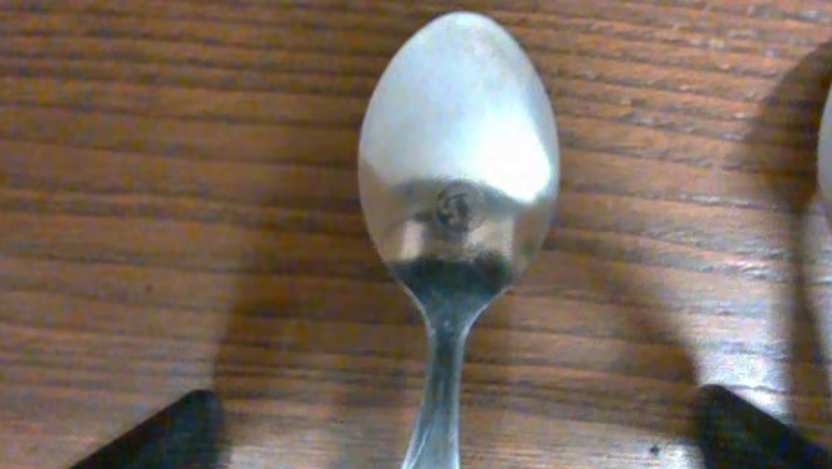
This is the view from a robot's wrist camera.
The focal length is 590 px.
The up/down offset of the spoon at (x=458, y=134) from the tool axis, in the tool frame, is 0.046 metres up.
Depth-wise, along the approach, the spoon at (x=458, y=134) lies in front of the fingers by 0.008 metres.
